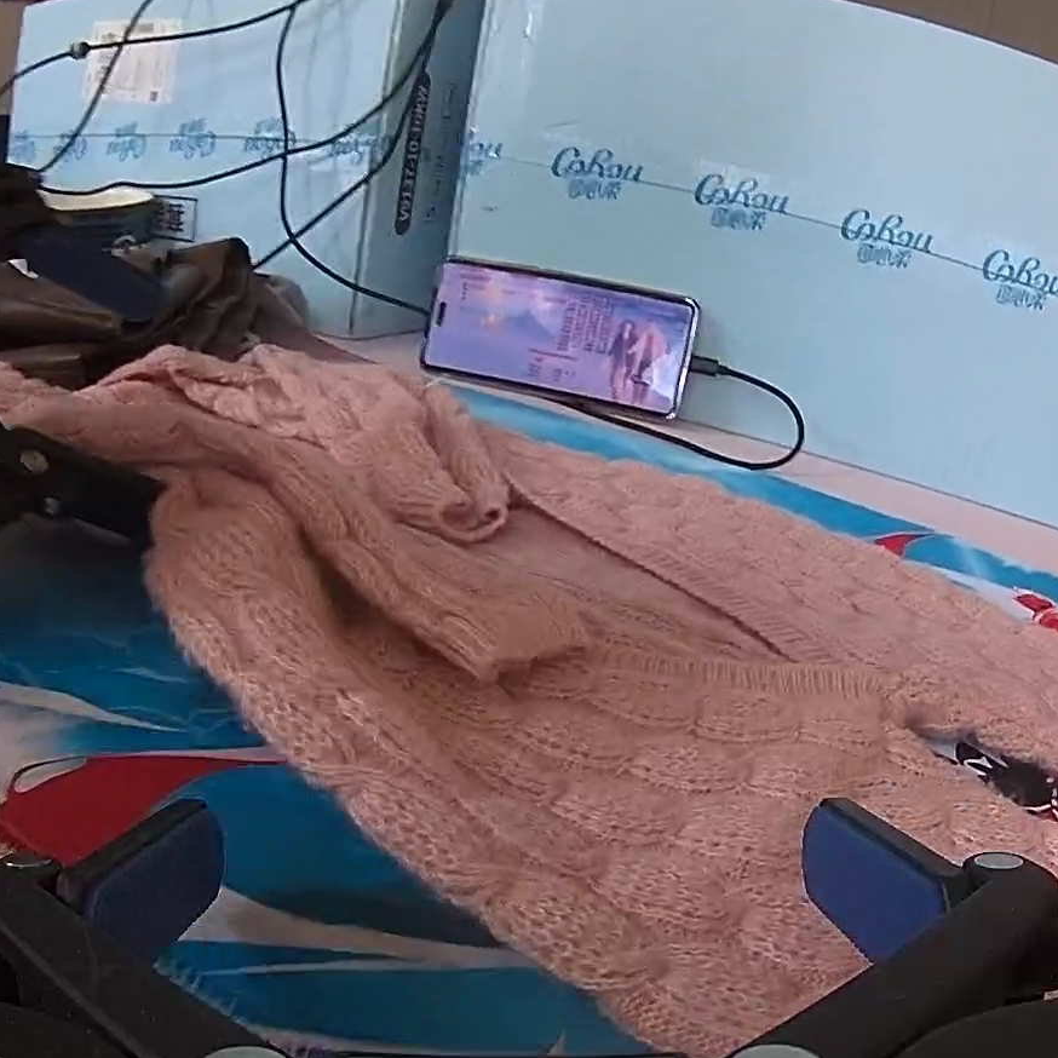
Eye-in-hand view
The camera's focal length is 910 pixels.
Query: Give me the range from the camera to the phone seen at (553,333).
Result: 51.9 centimeters
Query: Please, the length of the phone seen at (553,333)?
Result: 15.8 centimeters
